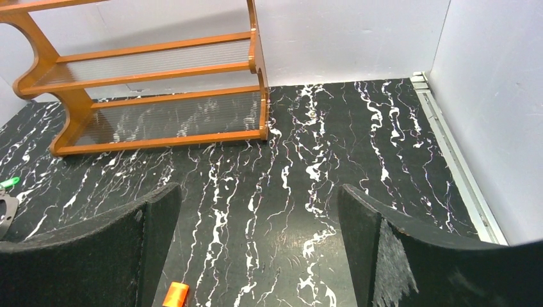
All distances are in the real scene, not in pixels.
What is the Euclidean distance between point (59, 119) and point (163, 182)? Round it.
0.45 meters
Tell me the distance from the viewpoint to point (59, 119). Round it.
0.75 meters
How far does the camera sit from point (259, 68)? Round it.
0.55 meters
Estimate the distance from the camera to point (25, 176). Round it.
0.61 meters
Tell me how far into the scene point (272, 278) sits, measured from the camera. Round it.
0.39 meters
Which is farther out, point (397, 137) or point (426, 204)?
Point (397, 137)
For this image, determine the depth of point (163, 182). Round it.
0.55 meters
